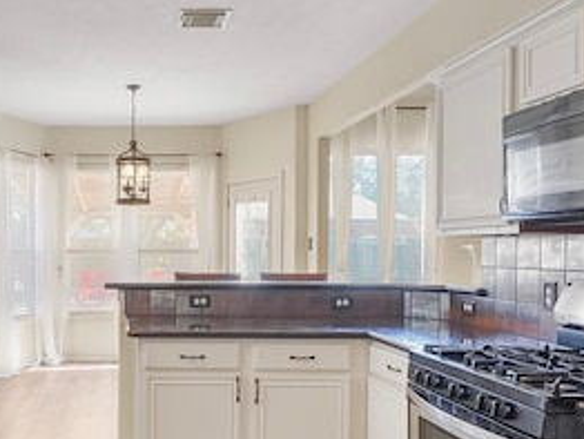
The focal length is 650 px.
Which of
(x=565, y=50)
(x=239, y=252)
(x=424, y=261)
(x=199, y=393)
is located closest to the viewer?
(x=565, y=50)

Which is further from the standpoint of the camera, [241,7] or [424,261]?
[424,261]

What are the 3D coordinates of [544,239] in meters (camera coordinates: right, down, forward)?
(0.99, 0.10, 3.05)

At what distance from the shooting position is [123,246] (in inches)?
278

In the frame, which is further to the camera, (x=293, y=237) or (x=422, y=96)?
(x=293, y=237)

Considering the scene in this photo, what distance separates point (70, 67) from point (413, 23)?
2.42 meters

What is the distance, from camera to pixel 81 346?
6.88 meters

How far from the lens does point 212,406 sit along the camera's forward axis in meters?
3.10

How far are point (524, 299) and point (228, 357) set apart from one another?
130cm

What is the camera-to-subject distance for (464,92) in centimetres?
313

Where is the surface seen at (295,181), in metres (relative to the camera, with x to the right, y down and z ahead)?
(-0.02, -0.34, 6.44)

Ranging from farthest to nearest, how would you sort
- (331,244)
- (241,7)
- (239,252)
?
(239,252) → (331,244) → (241,7)

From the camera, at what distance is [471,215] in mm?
3061

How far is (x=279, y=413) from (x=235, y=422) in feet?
0.71

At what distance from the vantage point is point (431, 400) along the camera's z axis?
2498 mm

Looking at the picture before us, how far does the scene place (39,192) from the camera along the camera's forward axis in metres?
6.72

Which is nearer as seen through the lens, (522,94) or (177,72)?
(522,94)

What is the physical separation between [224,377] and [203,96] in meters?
3.51

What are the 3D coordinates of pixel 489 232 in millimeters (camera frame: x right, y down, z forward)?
(787, 70, 3066)

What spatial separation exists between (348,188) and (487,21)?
8.20 ft

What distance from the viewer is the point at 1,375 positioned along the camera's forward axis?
5.80 metres

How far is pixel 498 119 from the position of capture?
2883mm

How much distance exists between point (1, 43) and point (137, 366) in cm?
251
